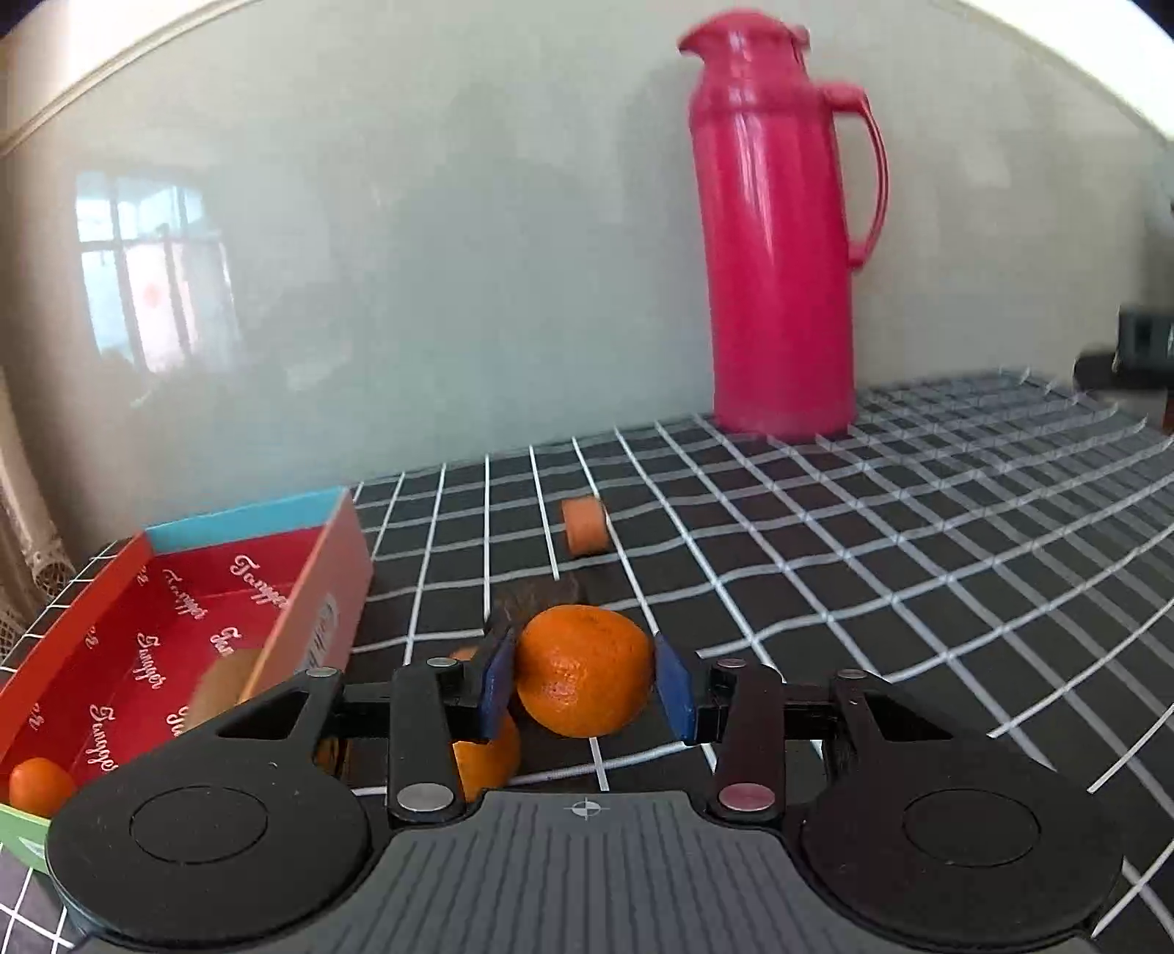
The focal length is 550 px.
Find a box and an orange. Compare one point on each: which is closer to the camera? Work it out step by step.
Box: at (322, 579), depth ≈ 23.1 cm
Orange: at (582, 672), depth ≈ 12.5 cm
Compare the depths: 12.5 < 23.1
Answer: orange
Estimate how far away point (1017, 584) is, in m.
0.223
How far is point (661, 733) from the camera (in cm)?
19.3
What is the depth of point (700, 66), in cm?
39.8
